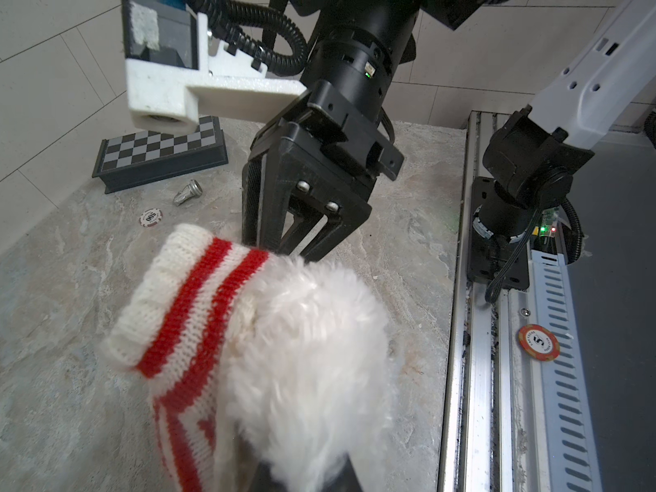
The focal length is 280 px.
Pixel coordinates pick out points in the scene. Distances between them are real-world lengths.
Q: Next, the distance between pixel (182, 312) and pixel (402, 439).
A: approx 0.283 m
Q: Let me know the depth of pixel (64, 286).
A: Close to 0.388 m.
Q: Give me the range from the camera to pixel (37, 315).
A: 0.360 m or so.
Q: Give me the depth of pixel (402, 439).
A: About 0.281 m from the camera.
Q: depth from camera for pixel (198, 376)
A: The depth is 0.084 m.
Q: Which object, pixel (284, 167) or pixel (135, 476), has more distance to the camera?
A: Pixel (135, 476) is the farther one.
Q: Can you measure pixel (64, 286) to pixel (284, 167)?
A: 0.467 m or so.
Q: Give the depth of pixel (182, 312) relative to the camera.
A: About 0.090 m.
